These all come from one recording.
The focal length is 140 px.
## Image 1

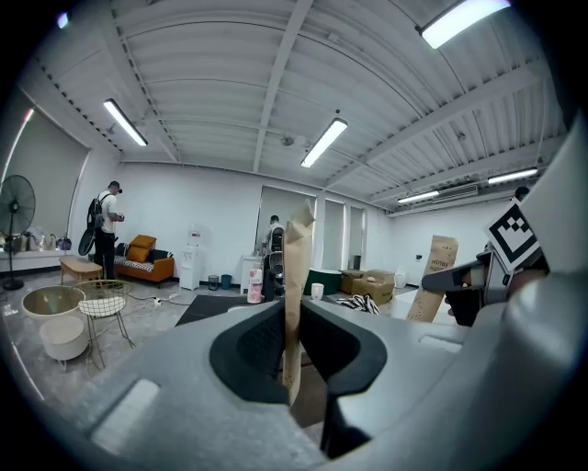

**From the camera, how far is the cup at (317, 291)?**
0.80 metres.

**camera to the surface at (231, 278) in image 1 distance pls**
2.94 metres.

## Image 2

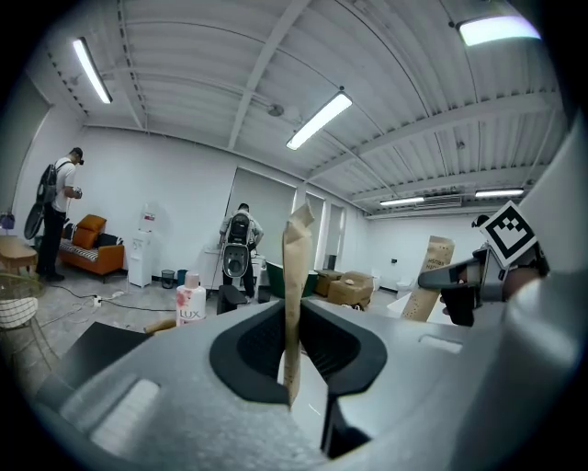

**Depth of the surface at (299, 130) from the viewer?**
1.64 metres.

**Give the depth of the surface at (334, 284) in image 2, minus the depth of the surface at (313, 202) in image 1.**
-1.29 metres.

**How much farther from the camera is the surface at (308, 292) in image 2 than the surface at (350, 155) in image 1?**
0.48 metres.

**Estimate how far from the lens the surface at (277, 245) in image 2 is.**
3.34 metres.

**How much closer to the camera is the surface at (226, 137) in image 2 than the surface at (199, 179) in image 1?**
0.53 metres.

